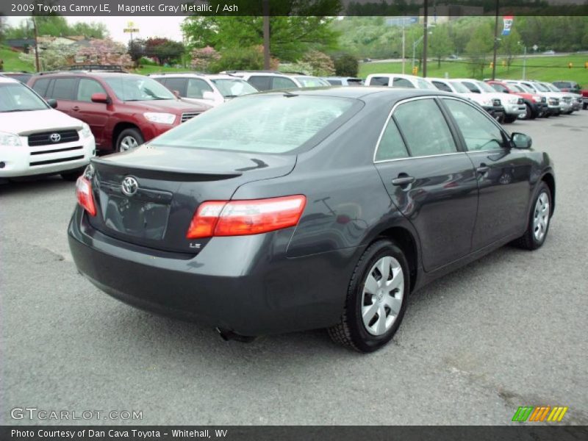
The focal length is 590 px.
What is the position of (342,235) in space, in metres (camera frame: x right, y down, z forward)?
(0.26, 0.08, 3.16)

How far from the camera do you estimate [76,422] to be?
280 centimetres

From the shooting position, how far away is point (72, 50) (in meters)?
48.5

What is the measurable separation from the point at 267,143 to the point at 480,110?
232 centimetres

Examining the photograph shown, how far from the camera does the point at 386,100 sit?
3.88 m

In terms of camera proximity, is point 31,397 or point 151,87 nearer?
point 31,397

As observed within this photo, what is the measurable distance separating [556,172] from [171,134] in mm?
8857

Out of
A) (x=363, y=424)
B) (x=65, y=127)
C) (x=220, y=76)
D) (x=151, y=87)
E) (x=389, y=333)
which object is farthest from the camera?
(x=220, y=76)

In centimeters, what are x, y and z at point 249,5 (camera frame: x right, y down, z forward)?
(-330, -1594, 4344)

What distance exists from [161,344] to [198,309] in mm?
792

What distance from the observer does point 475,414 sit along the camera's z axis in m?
2.90

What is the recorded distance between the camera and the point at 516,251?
18.6 feet

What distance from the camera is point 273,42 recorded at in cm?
4600

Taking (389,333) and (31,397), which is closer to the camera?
(31,397)

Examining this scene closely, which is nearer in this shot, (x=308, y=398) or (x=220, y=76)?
(x=308, y=398)

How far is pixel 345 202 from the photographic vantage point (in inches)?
126

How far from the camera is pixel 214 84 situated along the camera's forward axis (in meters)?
14.5

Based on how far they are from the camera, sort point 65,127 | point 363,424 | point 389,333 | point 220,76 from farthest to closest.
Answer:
1. point 220,76
2. point 65,127
3. point 389,333
4. point 363,424

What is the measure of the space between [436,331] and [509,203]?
1621 mm

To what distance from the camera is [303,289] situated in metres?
3.02

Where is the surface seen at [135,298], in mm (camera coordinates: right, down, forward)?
(-859, 420, 3176)

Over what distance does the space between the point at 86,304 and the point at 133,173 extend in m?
1.48

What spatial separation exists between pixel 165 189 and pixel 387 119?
60.8 inches
